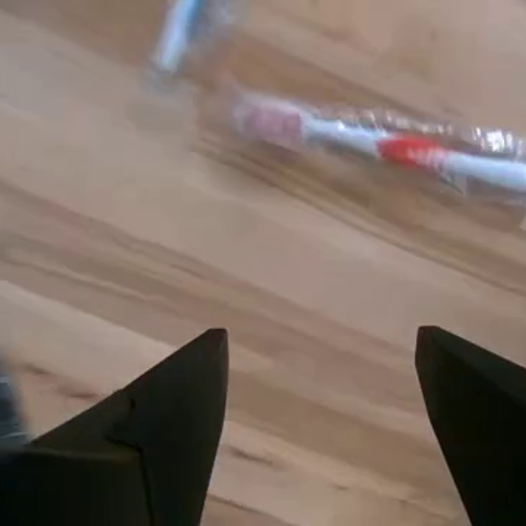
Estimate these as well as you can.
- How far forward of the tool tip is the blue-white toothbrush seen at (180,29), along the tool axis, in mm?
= 146
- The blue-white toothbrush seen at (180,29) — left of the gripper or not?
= yep
